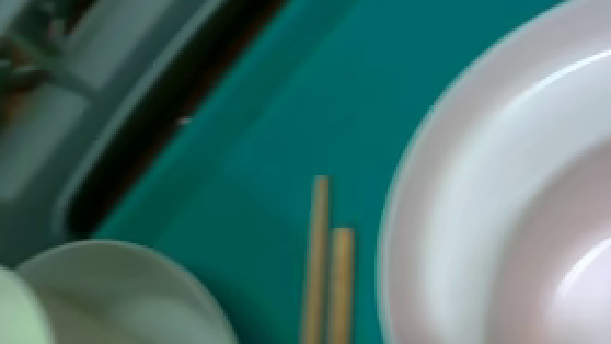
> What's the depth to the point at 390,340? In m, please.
Roughly 0.226 m from the viewpoint.
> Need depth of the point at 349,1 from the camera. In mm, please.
Somewhere near 295 mm.
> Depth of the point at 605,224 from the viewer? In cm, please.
Approximately 23.6 cm.
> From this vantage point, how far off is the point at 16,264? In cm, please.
26.7 cm.
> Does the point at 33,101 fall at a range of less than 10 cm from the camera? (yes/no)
No
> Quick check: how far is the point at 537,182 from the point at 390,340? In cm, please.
Looks like 7.2 cm.
